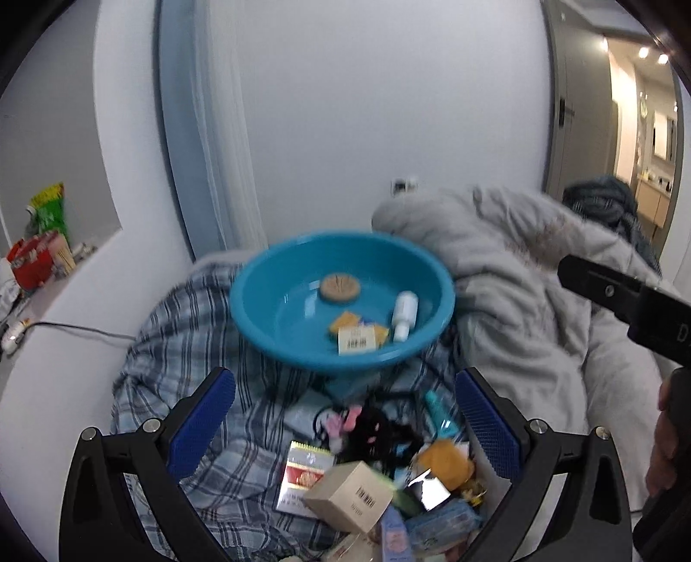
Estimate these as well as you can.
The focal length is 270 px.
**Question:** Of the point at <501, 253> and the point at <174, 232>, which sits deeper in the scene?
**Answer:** the point at <174, 232>

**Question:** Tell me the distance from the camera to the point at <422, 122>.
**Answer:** 121.1 cm

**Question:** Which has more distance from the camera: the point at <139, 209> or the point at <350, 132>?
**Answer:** the point at <350, 132>

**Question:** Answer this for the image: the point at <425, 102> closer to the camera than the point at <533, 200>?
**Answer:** no

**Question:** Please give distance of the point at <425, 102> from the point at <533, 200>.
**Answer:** 104.0 cm

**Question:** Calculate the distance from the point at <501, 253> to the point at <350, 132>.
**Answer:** 113.8 cm

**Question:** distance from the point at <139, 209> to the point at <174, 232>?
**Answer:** 20.7 cm

